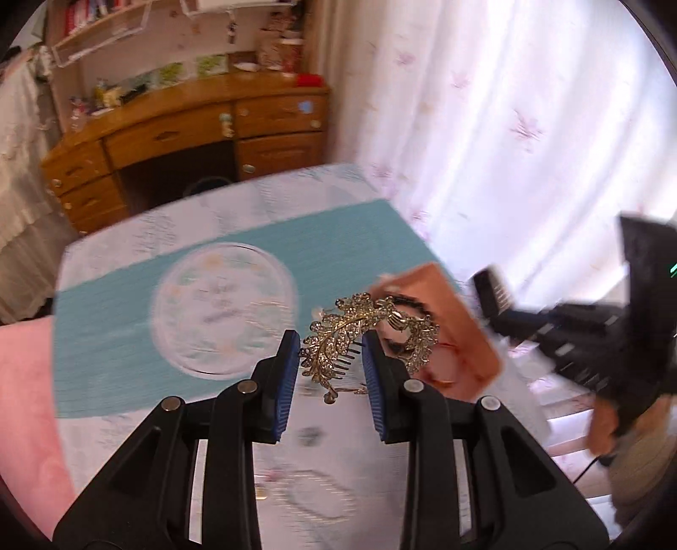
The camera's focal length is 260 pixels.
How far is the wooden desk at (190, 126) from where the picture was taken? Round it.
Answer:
About 0.71 meters
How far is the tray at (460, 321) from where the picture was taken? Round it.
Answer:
About 0.32 meters
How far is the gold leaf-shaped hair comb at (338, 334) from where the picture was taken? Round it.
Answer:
About 0.12 meters
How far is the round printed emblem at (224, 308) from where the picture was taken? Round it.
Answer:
About 0.32 meters
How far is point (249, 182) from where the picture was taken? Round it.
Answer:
About 0.48 meters
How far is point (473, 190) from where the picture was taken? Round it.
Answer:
About 0.40 meters
